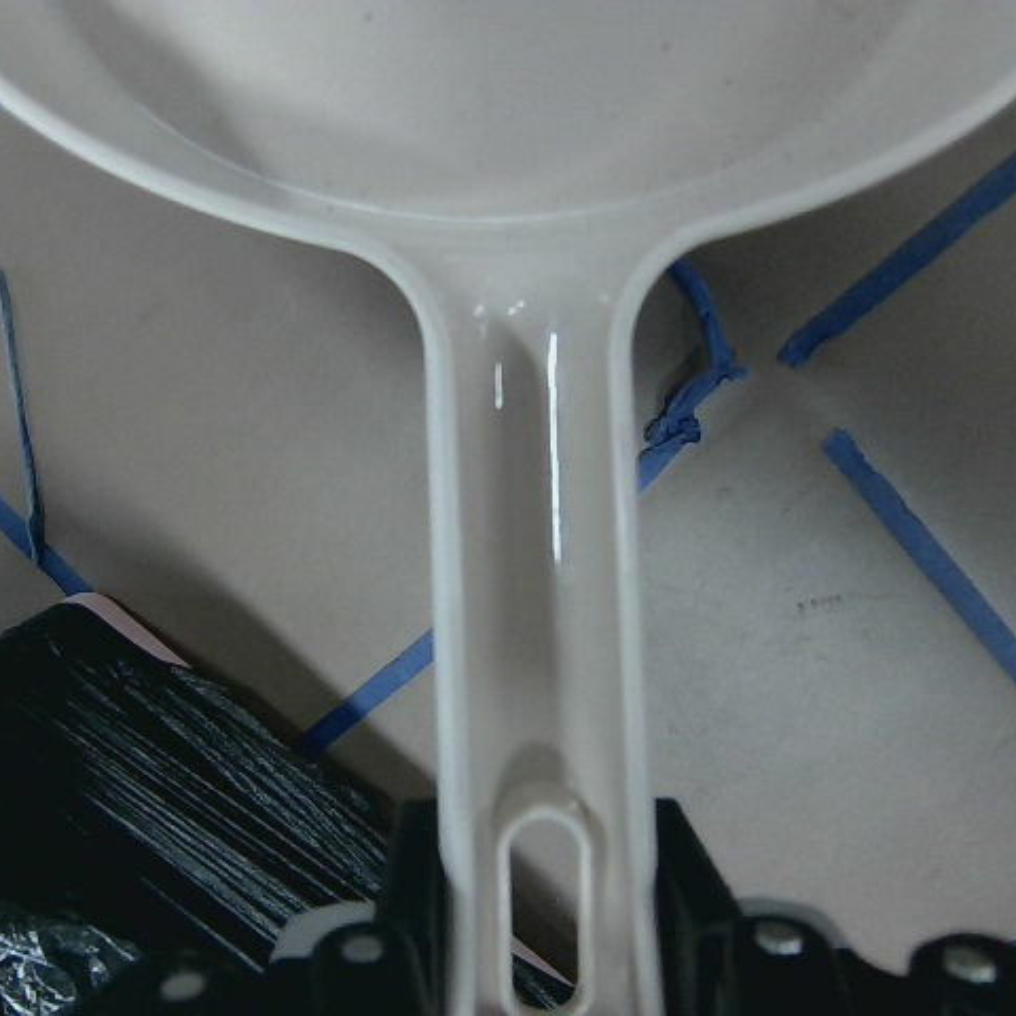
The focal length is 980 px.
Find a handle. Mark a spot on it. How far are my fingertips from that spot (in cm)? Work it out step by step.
Where the fingertips would meet: at (537, 863), depth ≈ 16.0 cm
Handle: at (528, 348), depth ≈ 15.8 cm
Forward = object depth - fingertip depth = 15.8 - 16.0 = -0.2 cm
Right of the fingertips ≈ -0.2 cm
Down from the fingertips ≈ -8.4 cm
Straight-line distance = √(forward² + right² + down²) = √((-0.2)² + (-0.2)² + (-8.4)²) = 8.4 cm
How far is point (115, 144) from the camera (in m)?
0.160
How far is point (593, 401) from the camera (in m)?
0.154
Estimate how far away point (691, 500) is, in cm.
33.4
